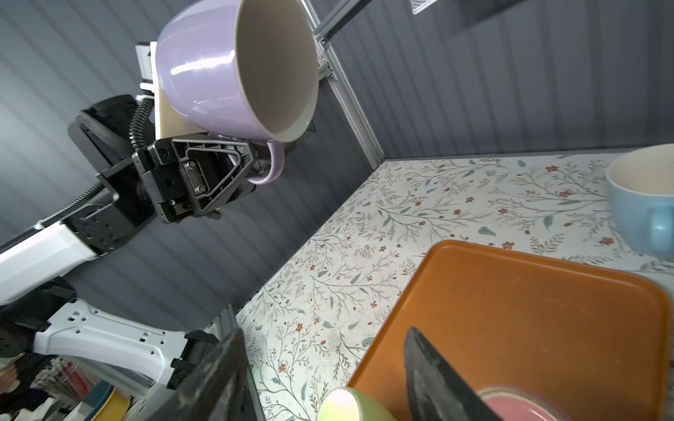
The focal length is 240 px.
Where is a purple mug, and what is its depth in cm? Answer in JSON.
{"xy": [235, 56], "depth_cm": 12.7}
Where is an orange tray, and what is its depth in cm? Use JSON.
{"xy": [553, 328], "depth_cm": 28.3}
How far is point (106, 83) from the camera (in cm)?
55.7
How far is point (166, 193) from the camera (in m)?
0.205
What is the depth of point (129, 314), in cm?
63.9
